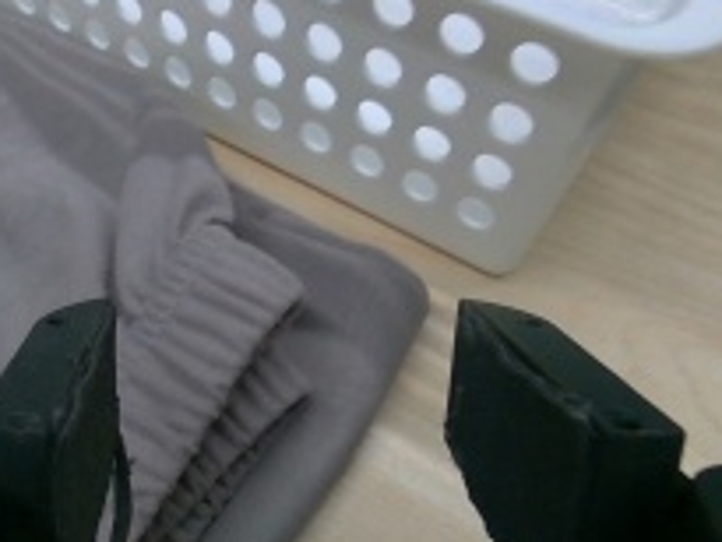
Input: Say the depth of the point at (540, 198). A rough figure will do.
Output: 18 cm
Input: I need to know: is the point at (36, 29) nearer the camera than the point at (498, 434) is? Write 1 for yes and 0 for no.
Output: 0
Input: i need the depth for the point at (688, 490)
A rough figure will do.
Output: 7 cm
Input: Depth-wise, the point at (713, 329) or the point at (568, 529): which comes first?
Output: the point at (568, 529)
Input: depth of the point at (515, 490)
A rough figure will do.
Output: 9 cm
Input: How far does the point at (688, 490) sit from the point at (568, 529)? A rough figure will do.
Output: 1 cm
